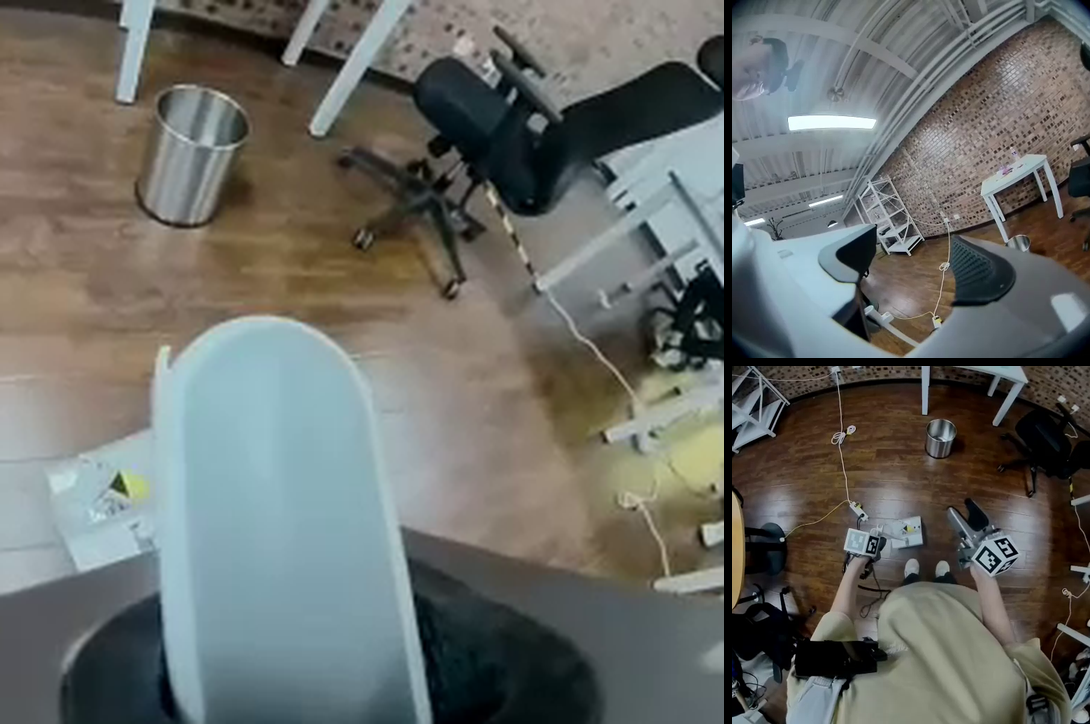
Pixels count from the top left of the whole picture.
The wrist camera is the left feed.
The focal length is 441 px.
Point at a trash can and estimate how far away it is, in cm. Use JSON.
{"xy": [198, 153], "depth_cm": 96.8}
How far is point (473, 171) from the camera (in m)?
1.19
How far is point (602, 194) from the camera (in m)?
3.06
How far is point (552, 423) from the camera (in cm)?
144.1
